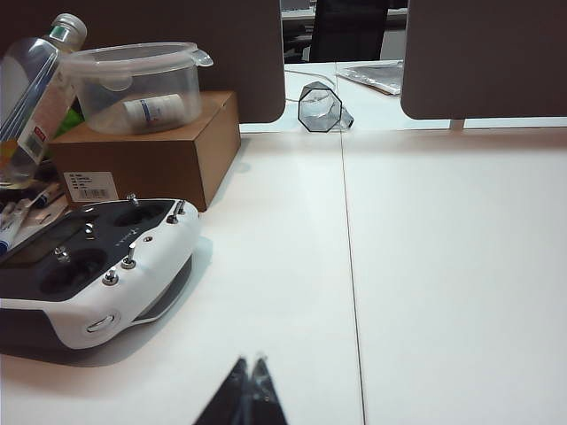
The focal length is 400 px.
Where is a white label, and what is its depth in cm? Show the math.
Pixel: (91, 185)
Edge pixels: (68, 187), (115, 187)
Apparent size = 115 - 68 = 47 px
Physical size ≈ 5.9 cm
Depth = focal length × physical size / apparent size = 400 × 5.9 / 47 = 50.2 cm
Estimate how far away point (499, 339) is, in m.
0.304
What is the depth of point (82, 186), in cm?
49.4
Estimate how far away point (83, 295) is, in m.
0.284
